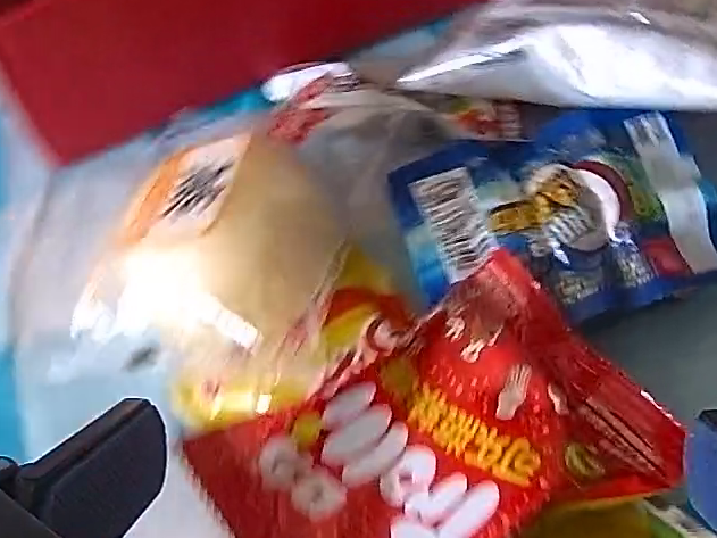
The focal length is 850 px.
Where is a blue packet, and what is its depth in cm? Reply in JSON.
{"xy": [606, 207], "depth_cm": 23.6}
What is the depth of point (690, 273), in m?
0.232
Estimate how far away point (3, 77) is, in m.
0.242
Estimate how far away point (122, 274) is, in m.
0.210
